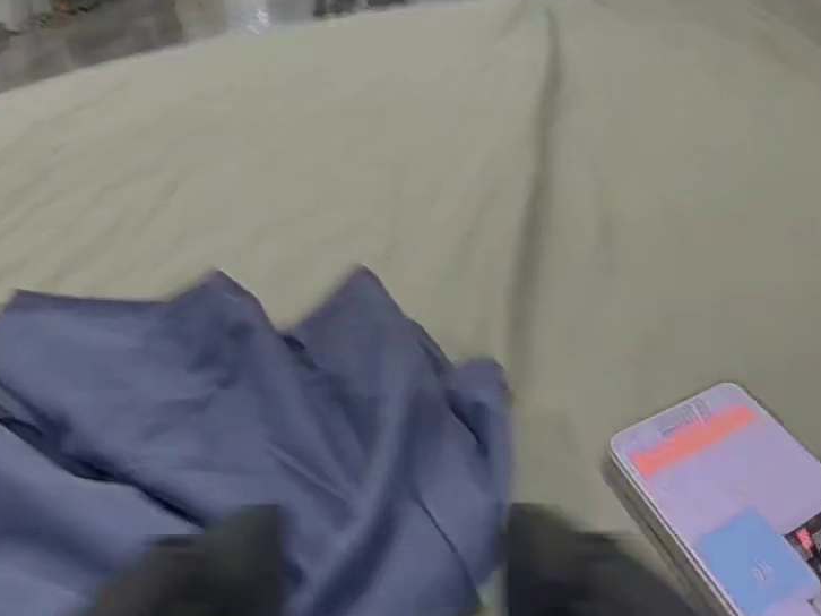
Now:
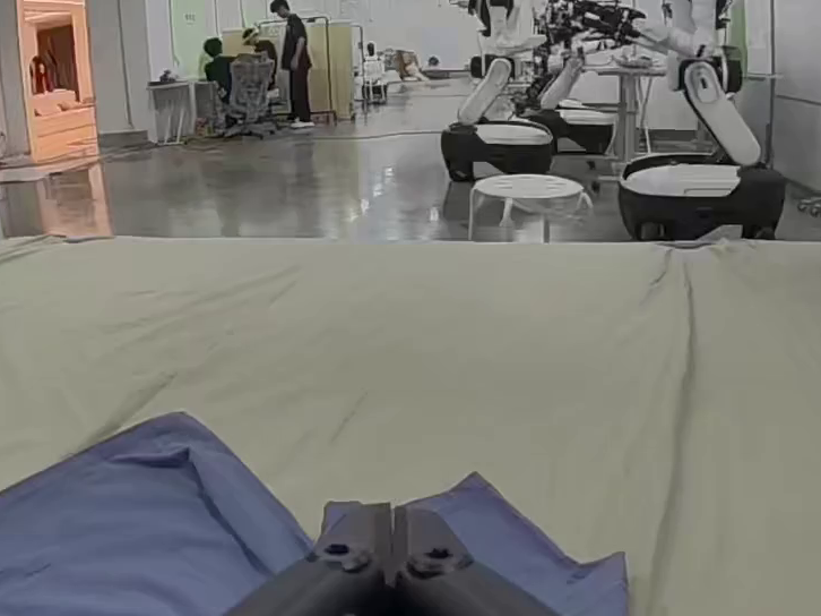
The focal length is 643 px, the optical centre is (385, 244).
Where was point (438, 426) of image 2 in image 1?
[268, 177]
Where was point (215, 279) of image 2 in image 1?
[49, 111]
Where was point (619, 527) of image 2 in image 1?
[478, 235]
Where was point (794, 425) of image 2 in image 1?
[680, 118]
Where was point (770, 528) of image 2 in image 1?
[666, 214]
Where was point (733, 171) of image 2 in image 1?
out of view
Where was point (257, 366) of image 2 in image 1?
[81, 170]
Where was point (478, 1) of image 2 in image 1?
out of view
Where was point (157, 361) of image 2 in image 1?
out of view
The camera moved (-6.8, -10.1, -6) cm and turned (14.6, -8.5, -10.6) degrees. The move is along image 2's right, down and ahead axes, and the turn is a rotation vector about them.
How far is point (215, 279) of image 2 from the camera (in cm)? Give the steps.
Same point in image 1: (49, 111)
Lens distortion: too large to triangulate
Estimated depth ≈ 104.9 cm
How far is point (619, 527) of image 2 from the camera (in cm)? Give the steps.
Same point in image 1: (478, 235)
Lens distortion: too large to triangulate
Estimated depth ≈ 42.5 cm
